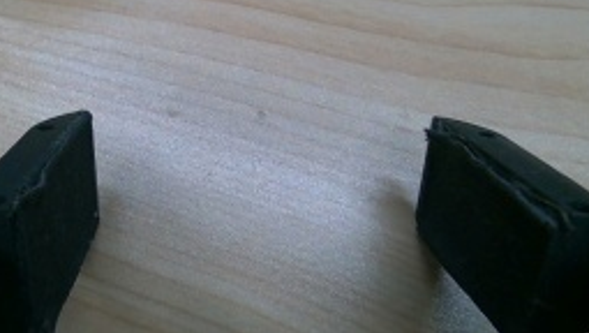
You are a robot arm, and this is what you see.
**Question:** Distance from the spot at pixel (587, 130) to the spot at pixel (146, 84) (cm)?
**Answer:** 10.2 cm.

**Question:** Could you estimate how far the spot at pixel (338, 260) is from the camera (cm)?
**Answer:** 10.4 cm.

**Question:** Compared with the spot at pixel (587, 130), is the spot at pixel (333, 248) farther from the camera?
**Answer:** No.

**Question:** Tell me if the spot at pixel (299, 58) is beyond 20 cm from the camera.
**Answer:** No.

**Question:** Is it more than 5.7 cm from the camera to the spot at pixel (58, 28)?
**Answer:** Yes.

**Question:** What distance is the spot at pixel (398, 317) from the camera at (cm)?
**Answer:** 10.2 cm.

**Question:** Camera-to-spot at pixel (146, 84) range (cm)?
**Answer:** 11.4 cm.

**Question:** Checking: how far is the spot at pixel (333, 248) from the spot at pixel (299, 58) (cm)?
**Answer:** 4.7 cm.

